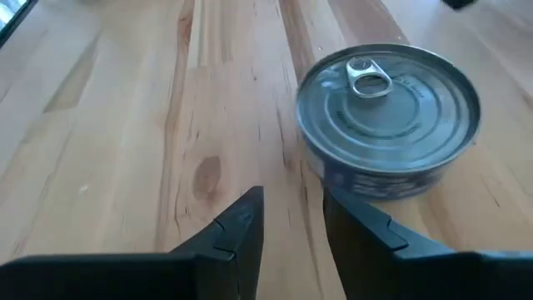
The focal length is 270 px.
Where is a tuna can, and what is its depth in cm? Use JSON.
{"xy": [389, 109], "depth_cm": 13.1}
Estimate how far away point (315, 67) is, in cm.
15.1
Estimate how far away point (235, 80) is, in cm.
20.9
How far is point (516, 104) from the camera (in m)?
0.158
